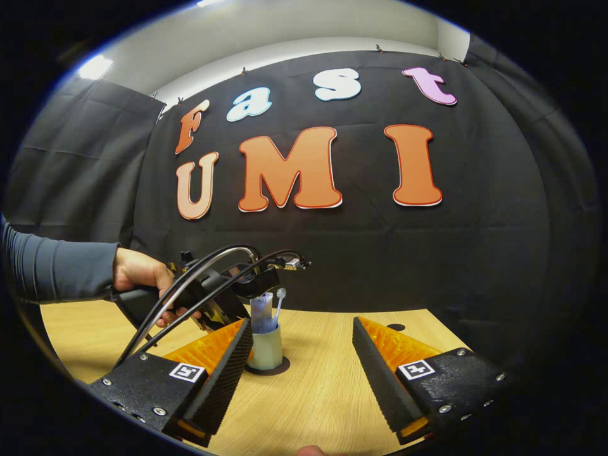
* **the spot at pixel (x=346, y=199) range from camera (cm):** 56.9
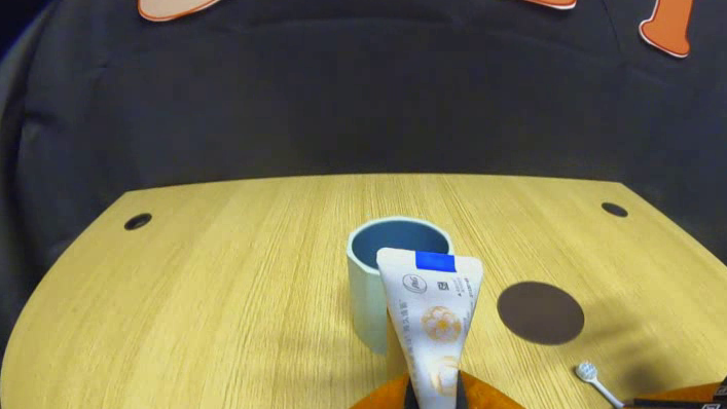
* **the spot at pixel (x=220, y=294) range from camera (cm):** 34.2
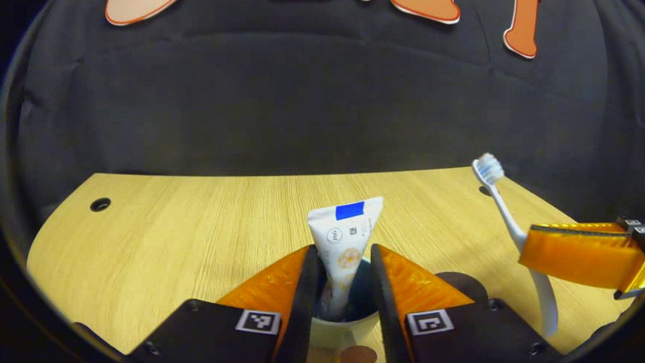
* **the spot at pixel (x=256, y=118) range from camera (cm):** 40.8
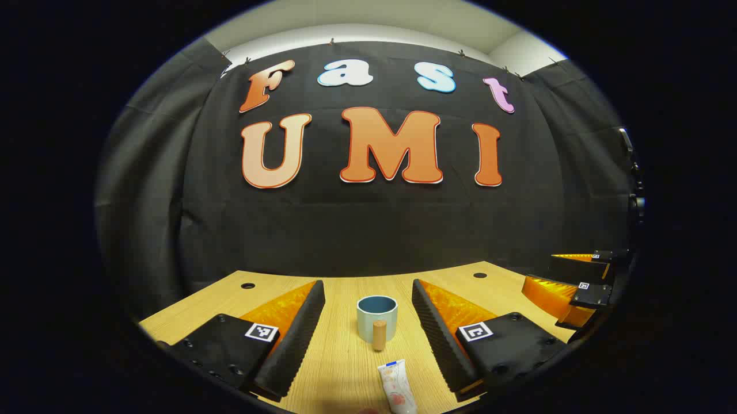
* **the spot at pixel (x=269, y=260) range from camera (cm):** 66.9
